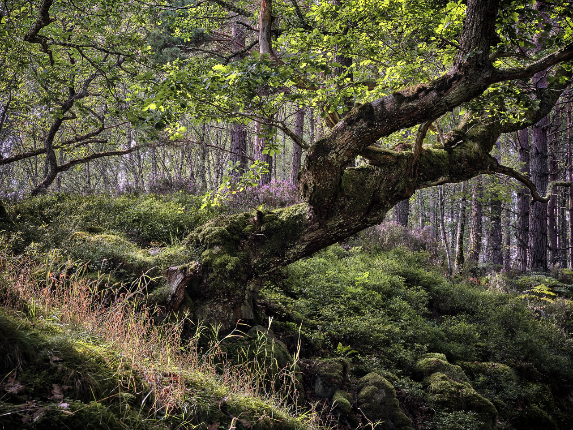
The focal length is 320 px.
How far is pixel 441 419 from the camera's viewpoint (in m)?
3.87

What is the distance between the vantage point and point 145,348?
2.78 metres

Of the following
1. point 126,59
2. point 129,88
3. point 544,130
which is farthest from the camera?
point 544,130

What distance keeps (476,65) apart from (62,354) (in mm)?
4493

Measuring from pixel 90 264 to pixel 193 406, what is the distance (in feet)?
8.00

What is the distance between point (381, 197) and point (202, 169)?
28.5 ft

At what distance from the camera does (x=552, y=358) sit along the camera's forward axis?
600cm

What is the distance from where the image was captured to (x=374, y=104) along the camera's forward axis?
381 cm

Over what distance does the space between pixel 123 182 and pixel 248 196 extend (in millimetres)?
11909

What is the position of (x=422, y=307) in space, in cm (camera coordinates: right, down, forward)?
(280, 189, 668)

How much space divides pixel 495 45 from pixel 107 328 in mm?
4885

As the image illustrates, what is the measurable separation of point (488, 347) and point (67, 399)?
6510 millimetres

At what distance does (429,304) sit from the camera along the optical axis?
7445 millimetres

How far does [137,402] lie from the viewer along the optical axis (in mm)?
2318

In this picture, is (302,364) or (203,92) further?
(302,364)

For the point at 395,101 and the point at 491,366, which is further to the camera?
the point at 491,366

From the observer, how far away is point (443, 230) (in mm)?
9531

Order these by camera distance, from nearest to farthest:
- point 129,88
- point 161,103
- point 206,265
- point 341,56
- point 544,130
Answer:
point 161,103, point 129,88, point 206,265, point 341,56, point 544,130

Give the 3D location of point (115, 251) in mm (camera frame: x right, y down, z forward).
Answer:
(-2254, 476, 4281)

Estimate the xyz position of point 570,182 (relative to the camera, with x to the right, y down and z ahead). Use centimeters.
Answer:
(578, -65, 661)

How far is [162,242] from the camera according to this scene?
18.1ft

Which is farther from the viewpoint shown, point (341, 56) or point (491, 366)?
point (341, 56)

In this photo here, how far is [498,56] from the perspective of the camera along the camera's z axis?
3.53 metres
